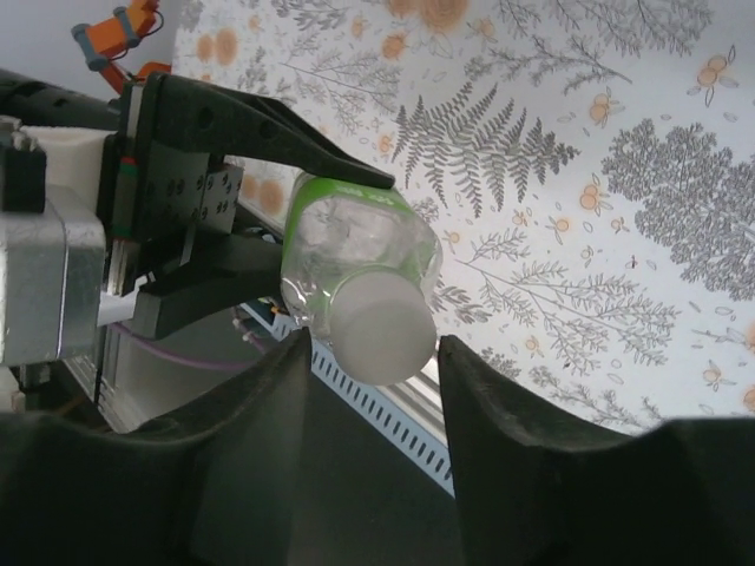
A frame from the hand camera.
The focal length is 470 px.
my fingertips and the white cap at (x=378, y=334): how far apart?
Something like 1.2 centimeters.
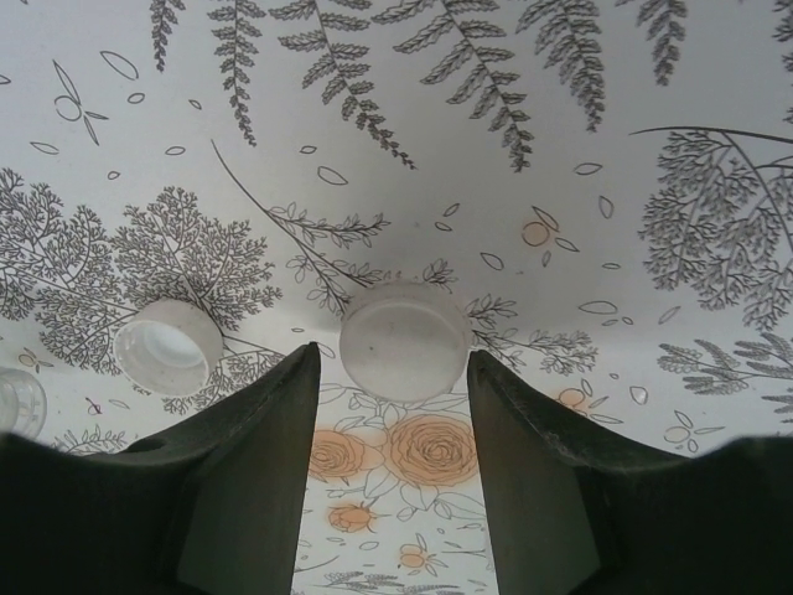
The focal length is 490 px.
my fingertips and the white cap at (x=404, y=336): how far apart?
Something like 1.1 centimeters.
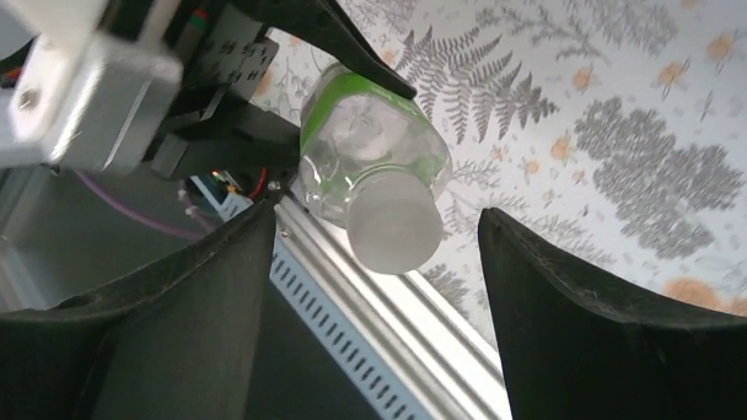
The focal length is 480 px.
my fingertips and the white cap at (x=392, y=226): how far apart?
Something like 1.4 centimeters.
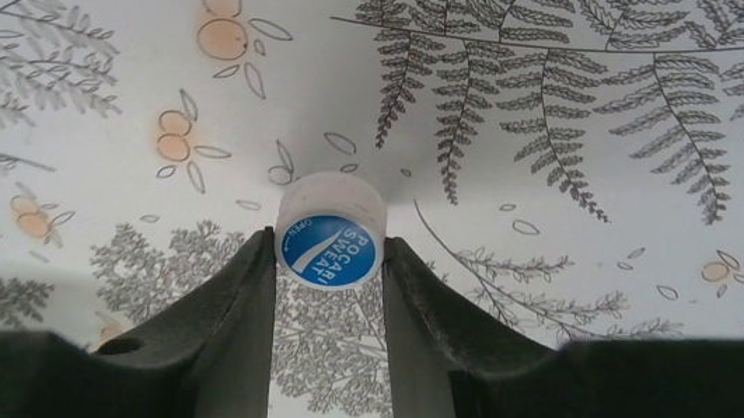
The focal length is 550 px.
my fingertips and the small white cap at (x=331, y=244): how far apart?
Something like 1.2 centimeters.
